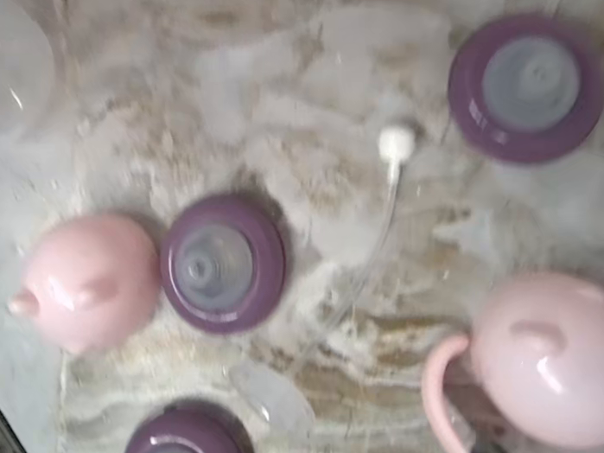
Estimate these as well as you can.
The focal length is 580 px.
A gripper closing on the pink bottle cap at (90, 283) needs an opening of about 6.6 cm.
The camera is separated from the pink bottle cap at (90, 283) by 27.9 cm.
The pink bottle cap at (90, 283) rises 5.0 cm from the table.
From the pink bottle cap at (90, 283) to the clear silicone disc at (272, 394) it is 10.8 cm.
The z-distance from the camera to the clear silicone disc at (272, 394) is 29.8 cm.
